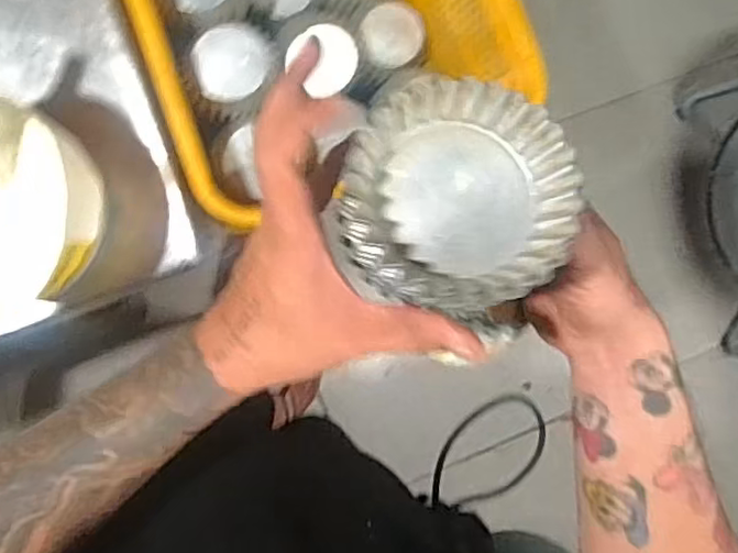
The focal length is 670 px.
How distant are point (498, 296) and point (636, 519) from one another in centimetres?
20.9

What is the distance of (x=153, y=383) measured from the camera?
0.347 m

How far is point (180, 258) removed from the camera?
60.7 cm

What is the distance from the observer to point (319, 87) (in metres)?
0.705

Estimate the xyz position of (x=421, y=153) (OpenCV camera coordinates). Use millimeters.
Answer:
(24, -62, 328)

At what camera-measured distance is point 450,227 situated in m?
0.328

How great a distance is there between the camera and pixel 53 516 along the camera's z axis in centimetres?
33.5

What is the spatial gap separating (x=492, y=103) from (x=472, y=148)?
0.079ft

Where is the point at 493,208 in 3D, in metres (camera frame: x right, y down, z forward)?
(0.058, -0.035, 0.331)

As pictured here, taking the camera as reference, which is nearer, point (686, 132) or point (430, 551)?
point (430, 551)

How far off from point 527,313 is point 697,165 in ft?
4.084

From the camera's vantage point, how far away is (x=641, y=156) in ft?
5.159

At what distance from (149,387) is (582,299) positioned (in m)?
0.239

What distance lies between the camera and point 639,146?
1571mm

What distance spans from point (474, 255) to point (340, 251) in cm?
6.4

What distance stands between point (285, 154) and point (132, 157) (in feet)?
1.172

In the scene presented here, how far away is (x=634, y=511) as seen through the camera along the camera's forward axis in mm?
433

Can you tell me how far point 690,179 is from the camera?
1.550 metres

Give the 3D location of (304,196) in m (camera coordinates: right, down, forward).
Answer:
(-0.032, -0.039, 0.313)
